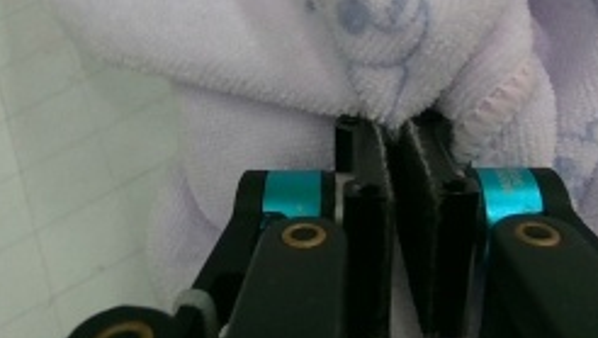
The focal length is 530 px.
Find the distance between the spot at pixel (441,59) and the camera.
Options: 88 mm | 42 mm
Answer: 88 mm
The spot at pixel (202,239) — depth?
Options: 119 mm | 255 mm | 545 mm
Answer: 119 mm
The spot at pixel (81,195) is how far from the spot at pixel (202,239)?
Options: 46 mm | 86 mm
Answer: 46 mm
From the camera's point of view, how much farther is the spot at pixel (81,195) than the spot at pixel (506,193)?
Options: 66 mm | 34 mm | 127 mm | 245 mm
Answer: 66 mm
